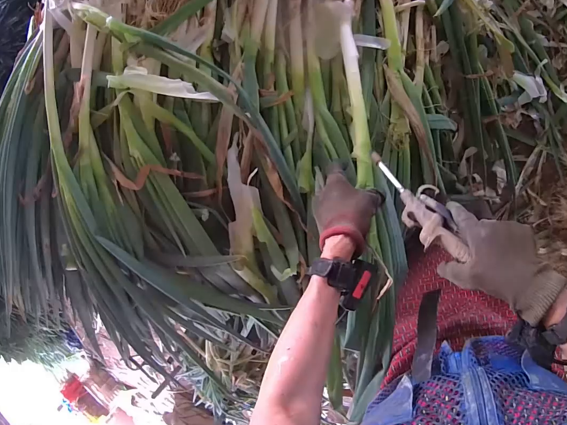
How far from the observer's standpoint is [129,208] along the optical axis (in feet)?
1.890

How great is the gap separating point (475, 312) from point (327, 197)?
0.311m

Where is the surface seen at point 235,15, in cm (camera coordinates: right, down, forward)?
(-9.2, -35.7, 52.1)

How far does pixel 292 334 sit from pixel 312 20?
56.4 centimetres

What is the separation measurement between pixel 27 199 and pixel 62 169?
0.155m

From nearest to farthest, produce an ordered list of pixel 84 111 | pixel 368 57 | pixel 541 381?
1. pixel 541 381
2. pixel 84 111
3. pixel 368 57

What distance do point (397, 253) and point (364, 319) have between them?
11.7 cm

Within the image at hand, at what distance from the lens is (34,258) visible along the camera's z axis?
598 millimetres

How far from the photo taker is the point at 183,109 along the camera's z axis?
55.6 centimetres

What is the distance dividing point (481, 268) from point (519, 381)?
0.134 meters

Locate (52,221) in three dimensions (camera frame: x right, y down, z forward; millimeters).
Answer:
(-527, 19, 615)

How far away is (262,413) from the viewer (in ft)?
0.965

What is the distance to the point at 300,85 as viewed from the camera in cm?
60.1

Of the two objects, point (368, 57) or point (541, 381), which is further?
point (368, 57)

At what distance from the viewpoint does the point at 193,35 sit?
50.2 cm

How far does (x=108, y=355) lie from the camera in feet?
7.235

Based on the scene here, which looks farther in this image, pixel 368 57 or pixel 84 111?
pixel 368 57

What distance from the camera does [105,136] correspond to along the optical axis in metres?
0.572

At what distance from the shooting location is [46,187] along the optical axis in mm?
563

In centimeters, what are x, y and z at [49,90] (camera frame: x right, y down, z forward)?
(-43.8, -22.3, 46.7)

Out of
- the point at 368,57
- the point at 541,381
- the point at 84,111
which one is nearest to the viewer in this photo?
the point at 541,381

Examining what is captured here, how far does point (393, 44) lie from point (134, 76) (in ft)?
1.484
